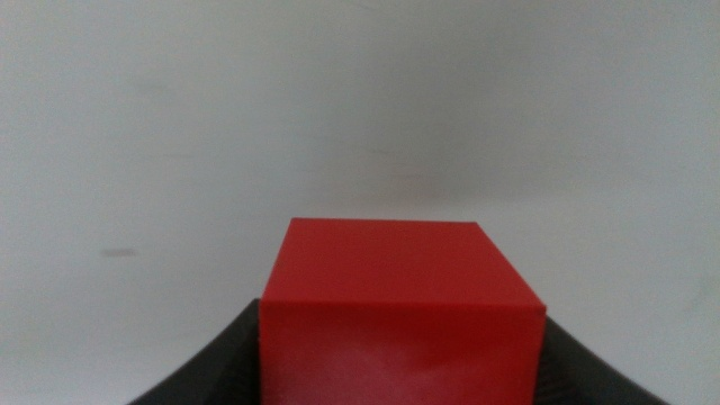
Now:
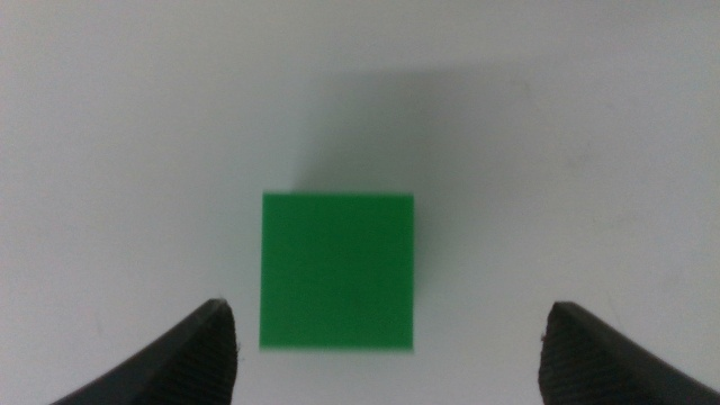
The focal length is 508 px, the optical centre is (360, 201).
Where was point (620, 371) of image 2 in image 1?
on the gripper
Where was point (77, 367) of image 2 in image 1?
out of view
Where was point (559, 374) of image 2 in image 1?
on the gripper
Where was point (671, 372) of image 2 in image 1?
on the gripper
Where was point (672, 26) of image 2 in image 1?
out of view
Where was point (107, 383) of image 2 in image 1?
on the gripper
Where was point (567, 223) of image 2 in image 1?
out of view
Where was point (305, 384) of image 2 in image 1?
out of view
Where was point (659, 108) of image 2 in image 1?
out of view
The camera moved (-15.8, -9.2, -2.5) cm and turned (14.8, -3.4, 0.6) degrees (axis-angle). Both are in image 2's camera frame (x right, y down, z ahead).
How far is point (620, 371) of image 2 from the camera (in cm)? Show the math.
In image 1: it moves with the camera, so can't triangulate
Depth by eye ~ 8.7 cm
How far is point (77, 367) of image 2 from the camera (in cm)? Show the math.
In image 1: out of view, so can't triangulate
Depth by eye ~ 20.8 cm
